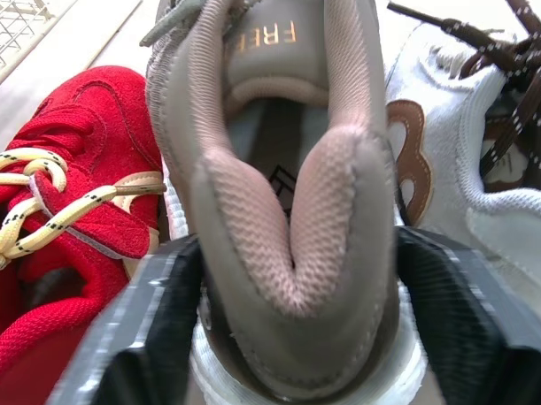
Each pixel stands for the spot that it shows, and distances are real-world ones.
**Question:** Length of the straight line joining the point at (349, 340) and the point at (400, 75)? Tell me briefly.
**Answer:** Looks like 3.5 inches.

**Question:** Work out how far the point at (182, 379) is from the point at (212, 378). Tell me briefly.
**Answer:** ~1.1 inches

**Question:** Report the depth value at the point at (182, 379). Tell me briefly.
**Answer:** Roughly 2.8 inches.

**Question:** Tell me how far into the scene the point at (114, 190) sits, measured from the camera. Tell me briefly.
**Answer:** Roughly 4.8 inches.

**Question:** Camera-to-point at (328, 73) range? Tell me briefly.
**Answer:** Estimated at 3.6 inches.

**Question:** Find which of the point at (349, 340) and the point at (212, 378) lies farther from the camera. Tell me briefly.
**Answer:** Farther: the point at (212, 378)

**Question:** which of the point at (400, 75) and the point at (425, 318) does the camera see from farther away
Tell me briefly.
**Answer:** My answer is the point at (400, 75).

